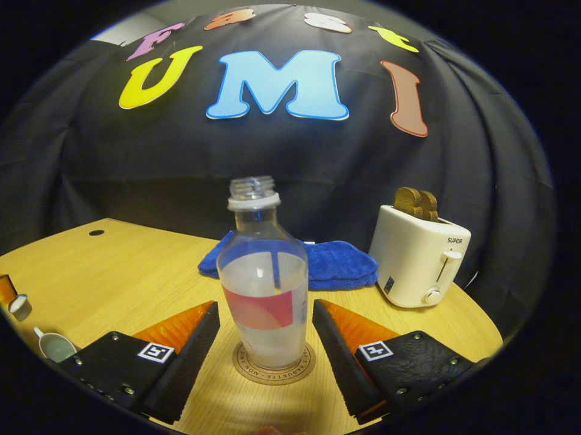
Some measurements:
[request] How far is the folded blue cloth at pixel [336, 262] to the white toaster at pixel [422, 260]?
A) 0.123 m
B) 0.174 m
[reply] B)
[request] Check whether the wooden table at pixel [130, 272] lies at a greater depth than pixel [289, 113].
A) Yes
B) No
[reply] B)
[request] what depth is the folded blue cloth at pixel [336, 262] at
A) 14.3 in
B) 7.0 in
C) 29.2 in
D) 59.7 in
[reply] A)
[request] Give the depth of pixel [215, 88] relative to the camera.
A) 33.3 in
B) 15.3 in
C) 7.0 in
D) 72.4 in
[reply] B)
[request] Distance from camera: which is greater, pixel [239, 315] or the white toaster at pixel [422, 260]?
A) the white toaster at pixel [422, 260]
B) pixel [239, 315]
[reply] A)
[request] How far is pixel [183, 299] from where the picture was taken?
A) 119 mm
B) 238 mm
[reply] B)
